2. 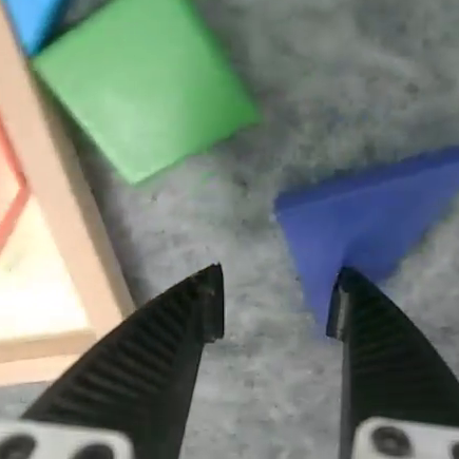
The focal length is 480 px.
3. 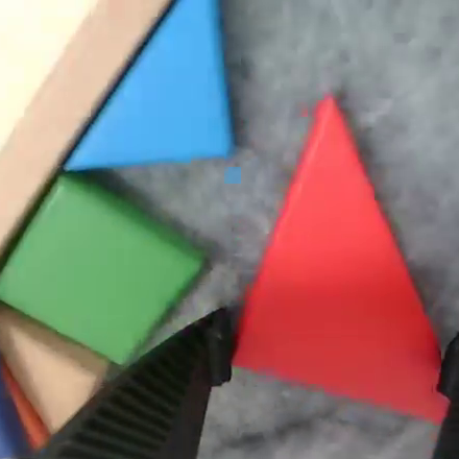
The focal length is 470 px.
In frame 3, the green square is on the left.
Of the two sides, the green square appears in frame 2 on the left.
